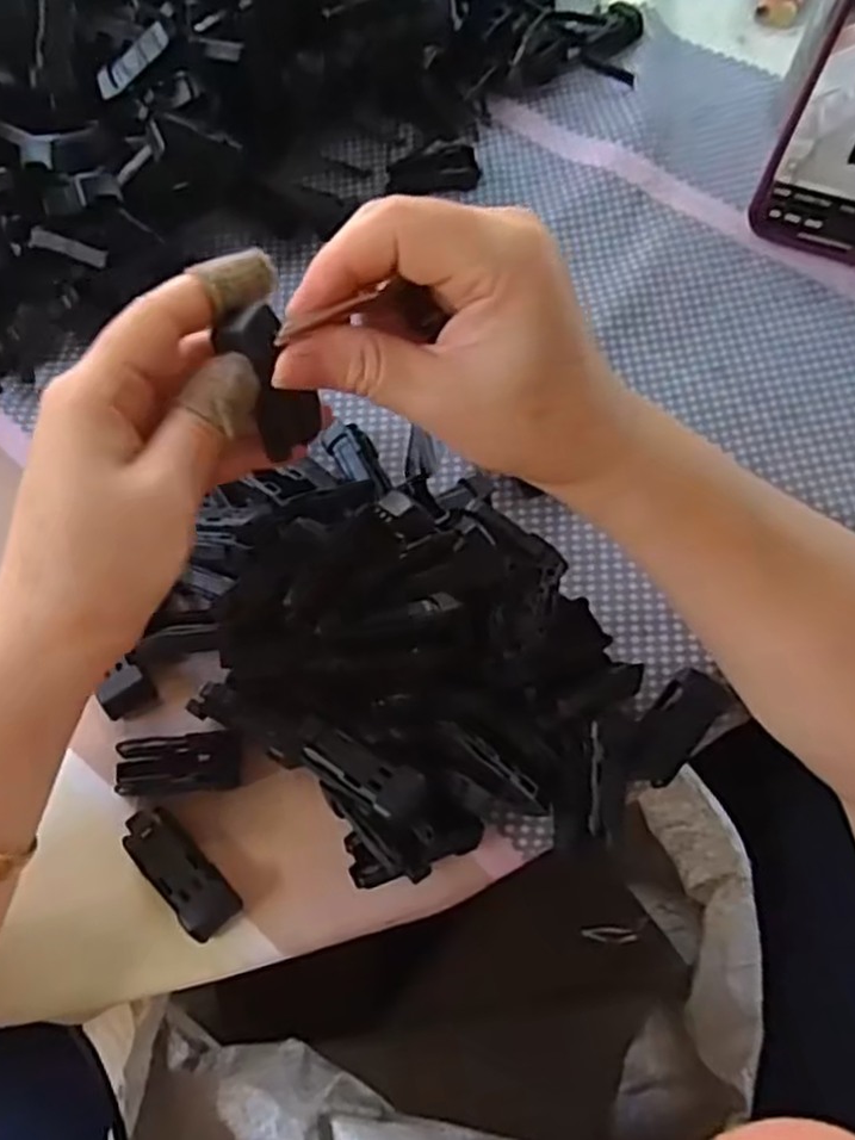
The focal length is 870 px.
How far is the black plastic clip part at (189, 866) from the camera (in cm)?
30.9
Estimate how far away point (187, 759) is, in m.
0.32
